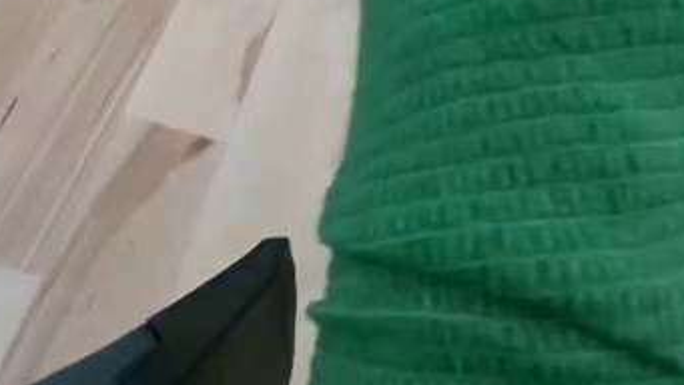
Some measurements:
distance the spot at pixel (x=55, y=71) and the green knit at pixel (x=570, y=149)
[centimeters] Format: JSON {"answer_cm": 25.9}
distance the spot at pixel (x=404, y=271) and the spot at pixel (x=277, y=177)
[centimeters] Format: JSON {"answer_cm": 20.8}
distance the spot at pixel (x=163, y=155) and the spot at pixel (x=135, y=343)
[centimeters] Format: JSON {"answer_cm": 20.6}
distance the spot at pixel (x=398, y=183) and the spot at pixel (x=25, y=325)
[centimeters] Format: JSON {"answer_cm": 19.6}
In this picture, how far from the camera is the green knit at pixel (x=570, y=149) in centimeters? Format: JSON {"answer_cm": 6.2}
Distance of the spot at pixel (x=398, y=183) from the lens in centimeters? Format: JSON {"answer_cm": 7.1}
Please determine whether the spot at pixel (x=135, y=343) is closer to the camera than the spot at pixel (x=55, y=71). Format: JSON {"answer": true}
